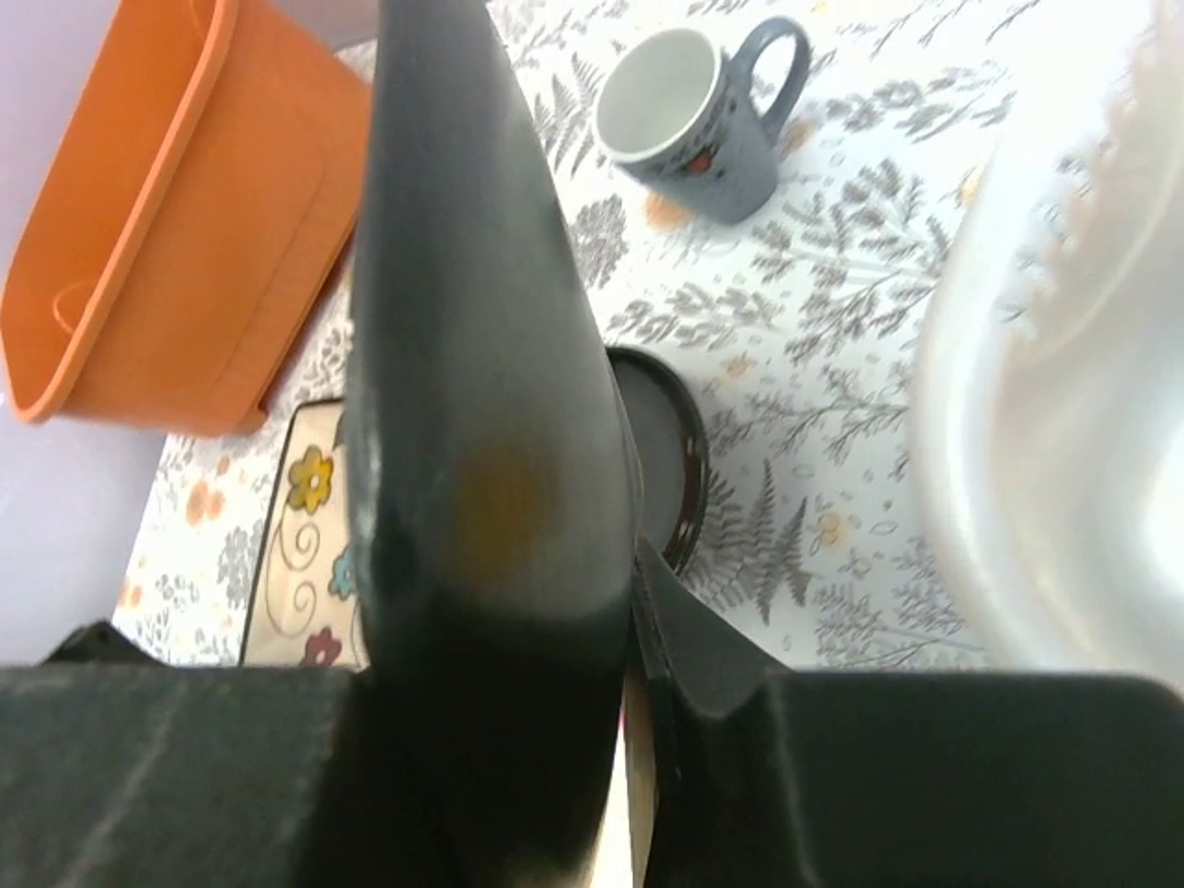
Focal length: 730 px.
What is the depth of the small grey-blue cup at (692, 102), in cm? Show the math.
True size ≈ 8.9 cm
Edges: (607, 79), (781, 128)
Size in the image = √((781 − 607)² + (128 − 79)²) = 181 px
Distance from the camera = focal length × true size ÷ size in the image = 730 × 8.9 ÷ 181 = 35.9 cm
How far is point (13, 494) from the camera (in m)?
0.73
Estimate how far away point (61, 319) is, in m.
0.69
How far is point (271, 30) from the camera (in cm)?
50.2
